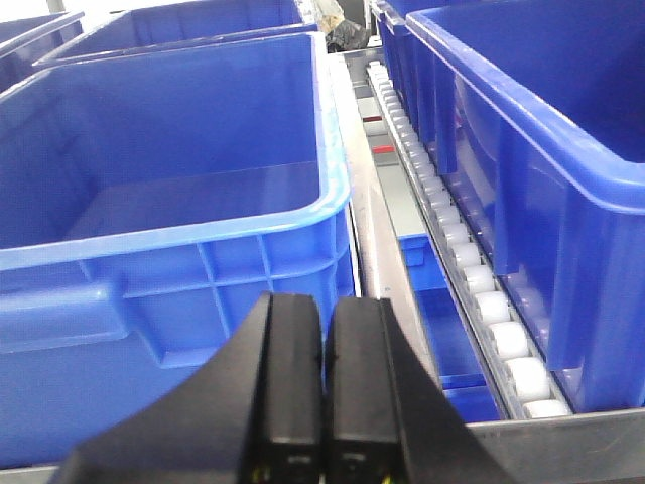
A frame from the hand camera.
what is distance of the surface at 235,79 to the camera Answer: 59.1 cm
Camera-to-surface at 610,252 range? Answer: 24.0 cm
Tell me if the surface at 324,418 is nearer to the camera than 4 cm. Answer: no
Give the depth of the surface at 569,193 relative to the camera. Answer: 25.6 cm
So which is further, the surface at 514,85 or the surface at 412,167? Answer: the surface at 412,167
